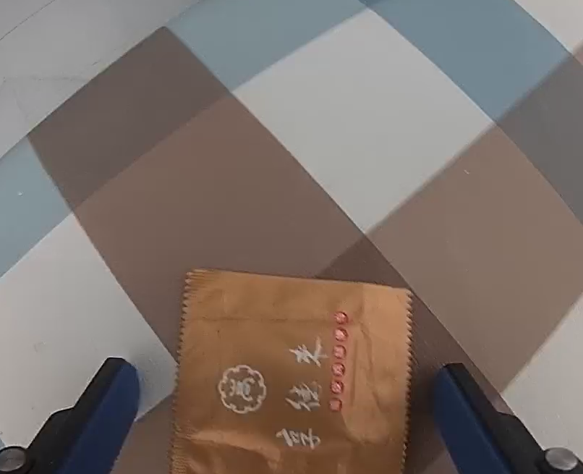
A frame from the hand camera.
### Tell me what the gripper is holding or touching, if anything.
The gripper doesn't appear to be holding anything, as its fingers are apart on either side of the packet.

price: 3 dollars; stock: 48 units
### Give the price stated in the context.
The price is 3 dollars.

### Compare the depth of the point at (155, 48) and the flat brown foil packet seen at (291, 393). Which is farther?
The point at (155, 48)

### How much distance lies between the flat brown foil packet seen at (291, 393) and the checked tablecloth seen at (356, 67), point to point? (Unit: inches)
4.2 inches

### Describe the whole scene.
A surface with a checked pattern of brown, white and blue-grey fills the view. A flat brown packet with jagged edges lies at the bottom, printed with white characters, a round white emblem and a column of small red circles. Two dark gripper fingers reach in from the lower corners.

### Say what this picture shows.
A brown packet with white and red printing lies on a checked surface, with a dark gripper finger on either side of it.

